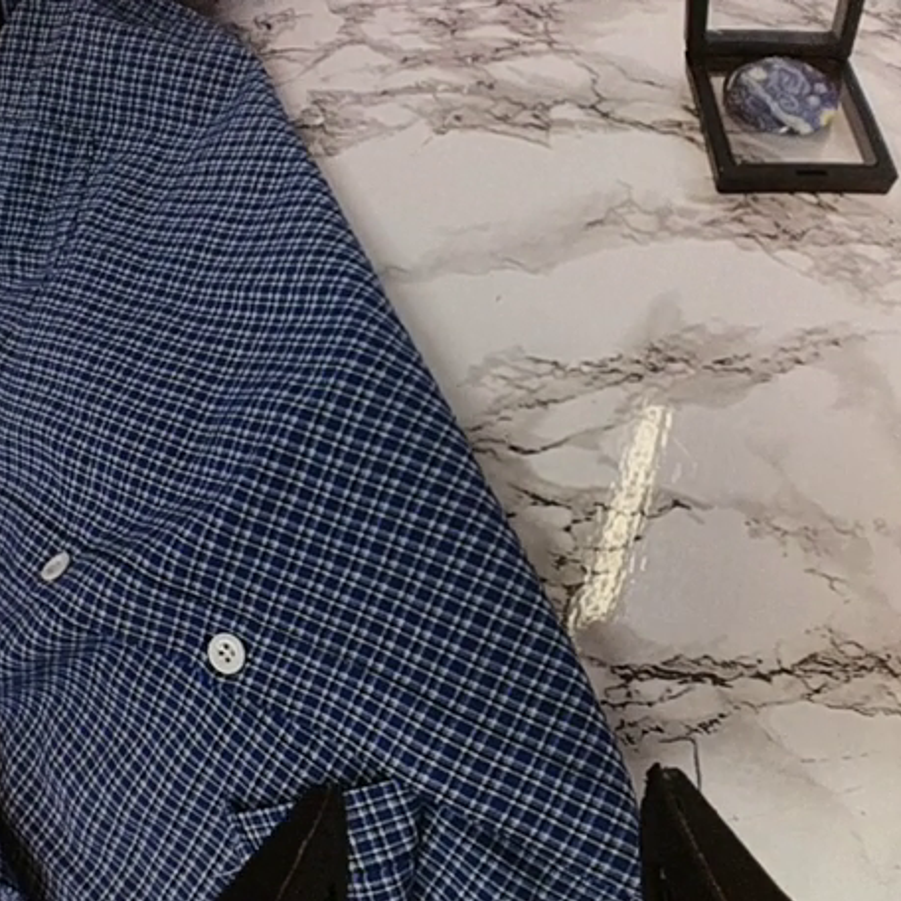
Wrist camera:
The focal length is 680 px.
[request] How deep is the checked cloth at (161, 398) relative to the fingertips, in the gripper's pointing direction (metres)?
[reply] 0.151 m
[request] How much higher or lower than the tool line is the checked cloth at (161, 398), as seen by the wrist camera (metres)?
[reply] 0.012 m up
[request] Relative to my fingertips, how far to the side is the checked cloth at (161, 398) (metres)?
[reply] 0.113 m left
